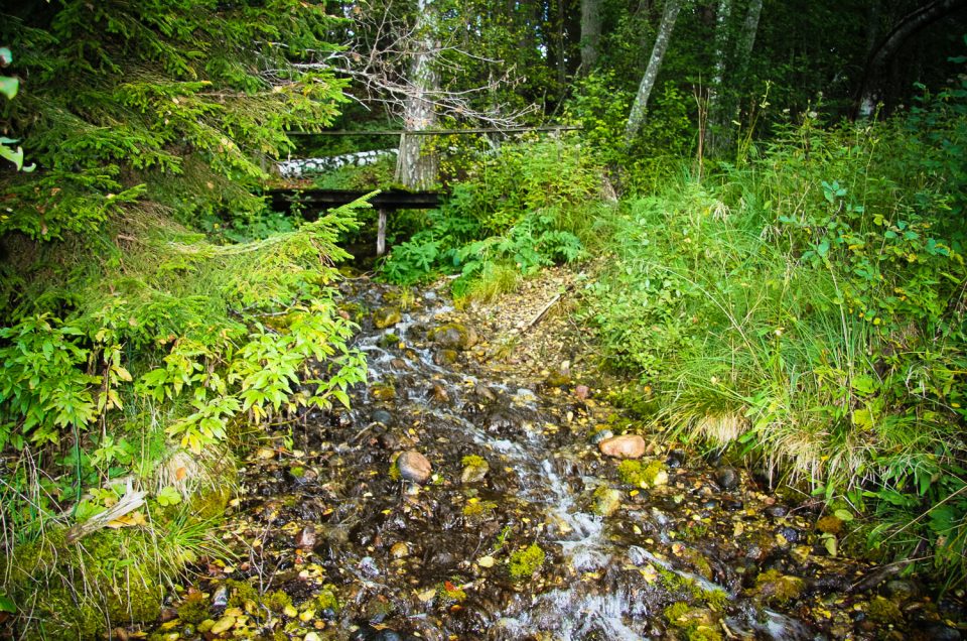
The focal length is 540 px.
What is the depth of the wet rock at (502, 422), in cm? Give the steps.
Edges: (486, 424), (515, 424)
Actual size ≈ 29.1 cm
Size in the image = 515 − 486 = 29 px
Distance from the camera = focal length × actual size / size in the image = 540 × 29.1 / 29 = 541.9 cm
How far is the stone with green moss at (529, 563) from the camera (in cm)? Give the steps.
Edges: (508, 561), (544, 561)
Actual size ≈ 24.7 cm
Size in the image = 544 − 508 = 36 px
Distance from the camera = focal length × actual size / size in the image = 540 × 24.7 / 36 = 370.5 cm
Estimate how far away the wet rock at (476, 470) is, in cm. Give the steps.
Edges: (474, 454), (474, 483)
Actual size ≈ 24.6 cm
Size in the image = 483 − 454 = 29 px
Distance from the camera = focal length × actual size / size in the image = 540 × 24.6 / 29 = 458.1 cm
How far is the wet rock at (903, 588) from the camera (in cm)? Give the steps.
Edges: (887, 589), (919, 589)
Actual size ≈ 20.4 cm
Size in the image = 919 − 887 = 32 px
Distance from the camera = focal length × actual size / size in the image = 540 × 20.4 / 32 = 344.2 cm
